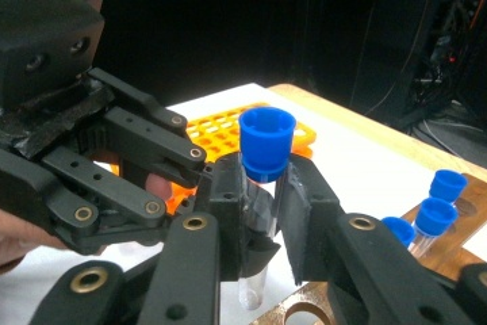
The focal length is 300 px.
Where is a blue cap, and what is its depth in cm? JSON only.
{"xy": [267, 123], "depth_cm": 7.9}
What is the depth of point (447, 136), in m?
1.639
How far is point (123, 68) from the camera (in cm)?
102.0
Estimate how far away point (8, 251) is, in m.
0.159
